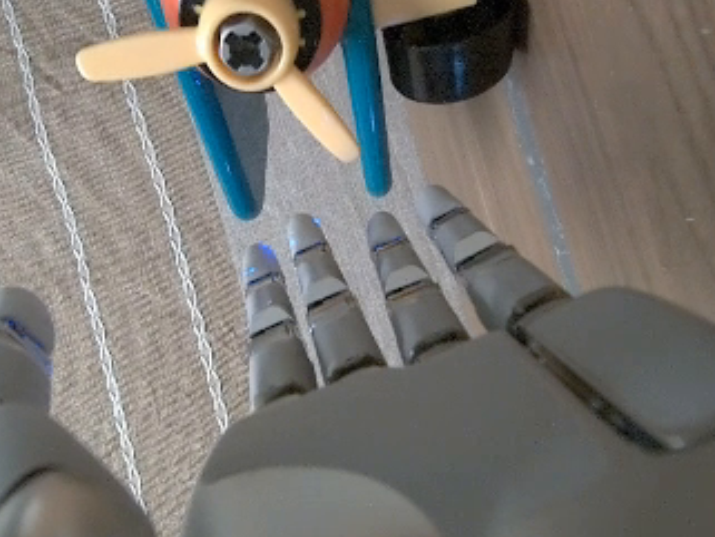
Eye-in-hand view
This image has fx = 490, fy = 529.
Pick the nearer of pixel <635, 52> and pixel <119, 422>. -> pixel <635, 52>
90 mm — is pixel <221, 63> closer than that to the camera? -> No
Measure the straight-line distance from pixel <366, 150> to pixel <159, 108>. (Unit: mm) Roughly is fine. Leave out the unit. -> 347
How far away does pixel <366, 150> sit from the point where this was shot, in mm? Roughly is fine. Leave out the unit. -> 250
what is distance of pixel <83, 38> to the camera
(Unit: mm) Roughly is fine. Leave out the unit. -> 505
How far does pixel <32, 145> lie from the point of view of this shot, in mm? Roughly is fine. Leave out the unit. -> 493
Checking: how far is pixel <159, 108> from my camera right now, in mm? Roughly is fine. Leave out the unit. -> 501
